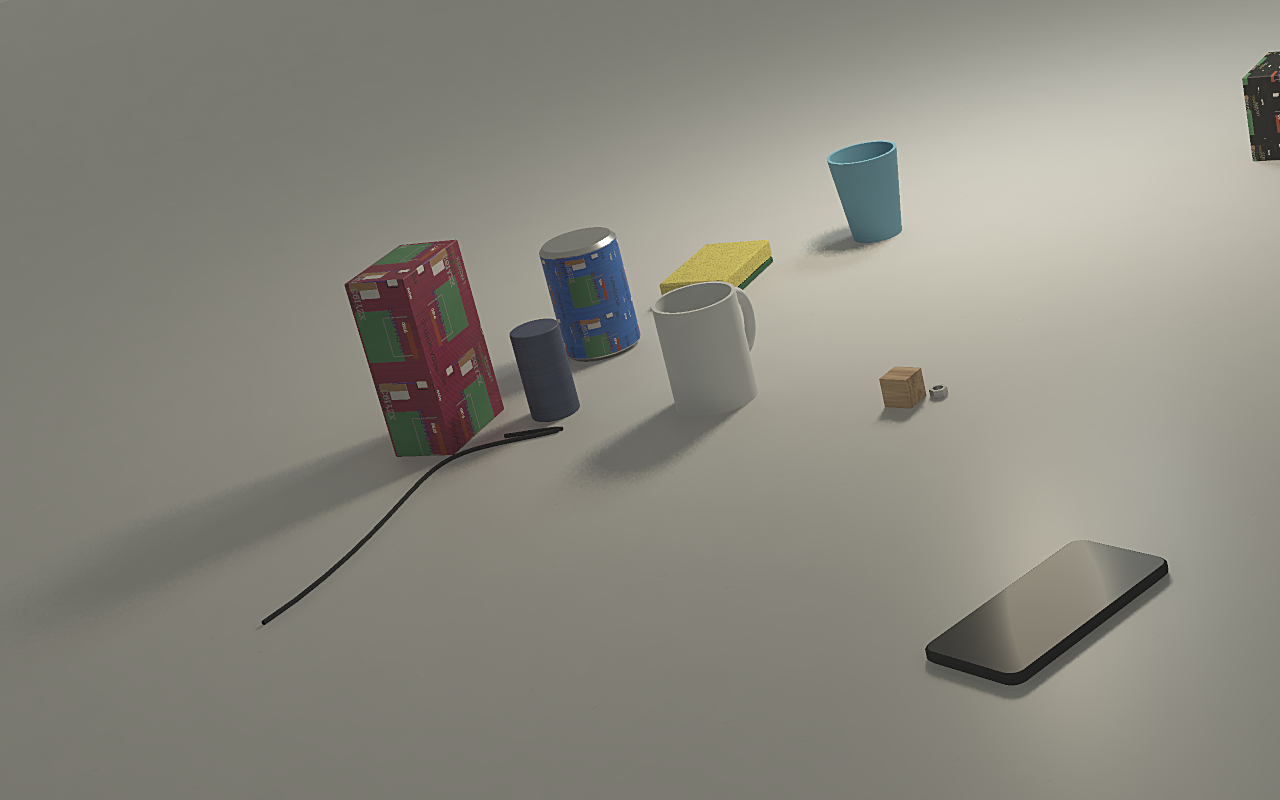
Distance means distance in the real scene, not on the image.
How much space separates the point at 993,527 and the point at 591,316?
588 millimetres

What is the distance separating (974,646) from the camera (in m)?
1.244

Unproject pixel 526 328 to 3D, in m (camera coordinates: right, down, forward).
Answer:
(-0.099, -0.063, 1.784)

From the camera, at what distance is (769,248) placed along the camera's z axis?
2.053m

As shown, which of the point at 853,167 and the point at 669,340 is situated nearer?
the point at 669,340

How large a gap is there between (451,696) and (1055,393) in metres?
0.545

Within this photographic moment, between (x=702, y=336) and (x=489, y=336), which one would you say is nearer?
(x=702, y=336)

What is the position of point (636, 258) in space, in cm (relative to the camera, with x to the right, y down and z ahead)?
(-0.4, -15.2, 218.2)

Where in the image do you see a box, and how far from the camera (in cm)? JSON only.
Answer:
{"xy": [425, 348], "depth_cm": 173.7}

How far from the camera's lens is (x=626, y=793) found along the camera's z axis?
119.7 cm

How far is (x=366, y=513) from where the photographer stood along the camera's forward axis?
1.693 metres

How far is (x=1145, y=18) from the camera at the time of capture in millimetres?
2638

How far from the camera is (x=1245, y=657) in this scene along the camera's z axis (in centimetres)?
117.7

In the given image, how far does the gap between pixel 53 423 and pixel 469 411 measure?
56.7cm

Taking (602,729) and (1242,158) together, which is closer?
(602,729)

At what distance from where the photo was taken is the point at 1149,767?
3.603 feet

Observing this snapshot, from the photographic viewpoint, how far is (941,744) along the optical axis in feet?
3.828

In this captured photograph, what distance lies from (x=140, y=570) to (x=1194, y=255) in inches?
37.42

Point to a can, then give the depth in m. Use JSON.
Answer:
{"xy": [590, 294], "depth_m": 1.881}
